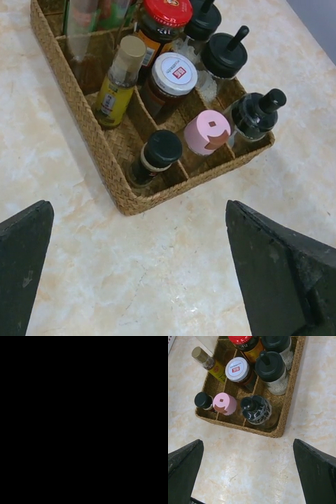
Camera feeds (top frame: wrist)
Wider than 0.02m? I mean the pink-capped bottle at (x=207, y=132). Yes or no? Yes
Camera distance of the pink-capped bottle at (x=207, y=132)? ~0.360m
